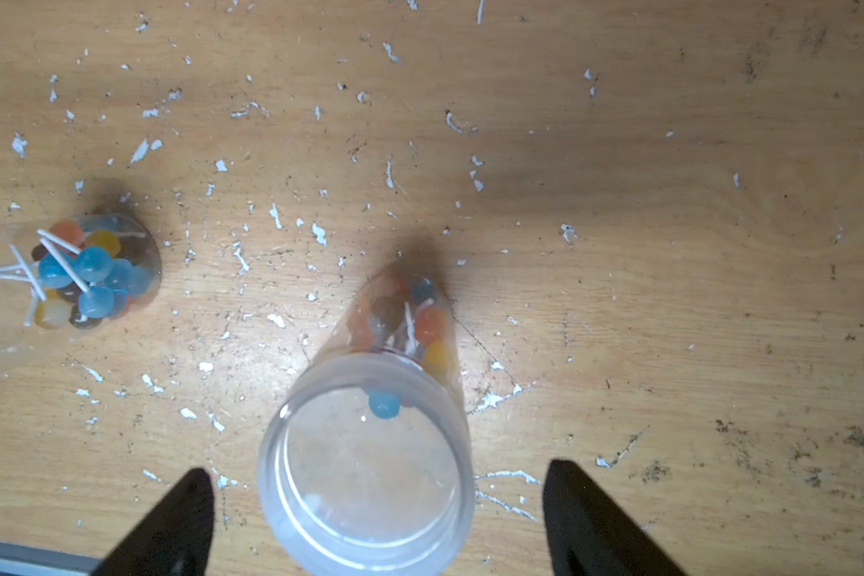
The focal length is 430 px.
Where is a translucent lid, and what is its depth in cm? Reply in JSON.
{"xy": [395, 515], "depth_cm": 11.1}
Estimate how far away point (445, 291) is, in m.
0.216
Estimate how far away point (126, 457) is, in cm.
25.4
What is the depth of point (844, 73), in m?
0.182
